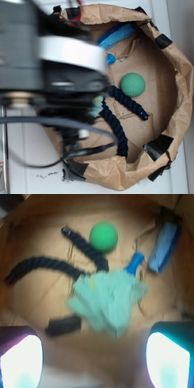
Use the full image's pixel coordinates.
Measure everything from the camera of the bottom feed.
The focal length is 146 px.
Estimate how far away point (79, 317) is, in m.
0.22
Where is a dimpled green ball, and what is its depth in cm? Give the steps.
Position in the image: (103, 236)
Opposite edges: (103, 222), (103, 252)
Apparent span = 252 - 222 = 30 px
Physical span ≈ 4.5 cm
Distance from the camera = focal length · physical span / apparent span = 146 · 4.5 / 30 = 21.9 cm
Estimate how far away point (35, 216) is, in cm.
23.6
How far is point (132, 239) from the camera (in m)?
0.23
